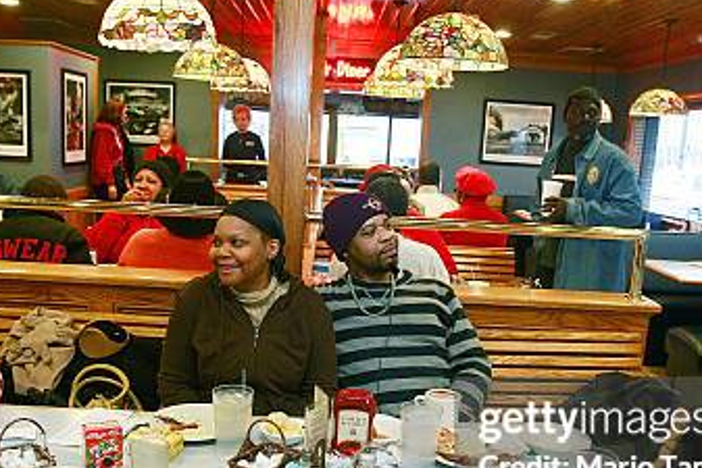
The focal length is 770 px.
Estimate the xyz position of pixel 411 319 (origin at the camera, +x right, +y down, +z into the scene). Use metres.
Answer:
(0.19, 0.27, 2.38)

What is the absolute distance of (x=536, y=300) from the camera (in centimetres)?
310

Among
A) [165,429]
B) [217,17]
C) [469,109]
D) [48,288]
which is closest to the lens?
[165,429]

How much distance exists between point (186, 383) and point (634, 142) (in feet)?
29.4

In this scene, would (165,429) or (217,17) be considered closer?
(165,429)

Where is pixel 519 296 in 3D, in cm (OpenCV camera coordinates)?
(68, 26, 314)

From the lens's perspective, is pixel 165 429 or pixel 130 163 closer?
pixel 165 429

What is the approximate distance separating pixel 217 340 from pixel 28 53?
21.9 feet

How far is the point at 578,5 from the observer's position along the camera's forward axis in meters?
6.48

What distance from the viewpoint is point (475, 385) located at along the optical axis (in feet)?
7.69

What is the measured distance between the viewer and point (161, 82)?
10026 mm

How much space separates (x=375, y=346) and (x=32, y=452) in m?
1.08

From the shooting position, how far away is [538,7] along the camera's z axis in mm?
6648

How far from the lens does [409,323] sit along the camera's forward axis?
238cm

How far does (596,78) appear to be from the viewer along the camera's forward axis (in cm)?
1050

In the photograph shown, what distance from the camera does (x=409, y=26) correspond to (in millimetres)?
8400

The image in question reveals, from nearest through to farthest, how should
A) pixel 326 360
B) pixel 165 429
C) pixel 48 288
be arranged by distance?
pixel 165 429
pixel 326 360
pixel 48 288

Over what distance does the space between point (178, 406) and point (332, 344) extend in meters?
0.51

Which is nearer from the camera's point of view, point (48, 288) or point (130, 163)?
point (48, 288)

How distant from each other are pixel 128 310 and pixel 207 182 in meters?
0.83

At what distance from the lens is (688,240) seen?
6119mm

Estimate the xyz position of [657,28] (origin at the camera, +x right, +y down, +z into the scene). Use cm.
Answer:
(282, -188, 735)

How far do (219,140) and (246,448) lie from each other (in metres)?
8.80
